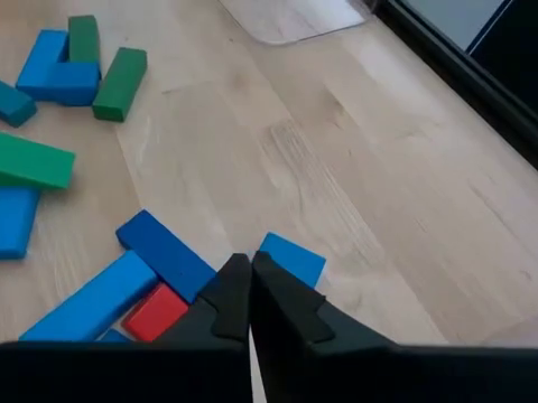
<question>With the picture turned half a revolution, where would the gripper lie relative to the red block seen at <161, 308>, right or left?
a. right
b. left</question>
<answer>b.</answer>
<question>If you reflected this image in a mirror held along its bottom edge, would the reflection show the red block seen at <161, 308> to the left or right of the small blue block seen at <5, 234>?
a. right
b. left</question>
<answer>a.</answer>
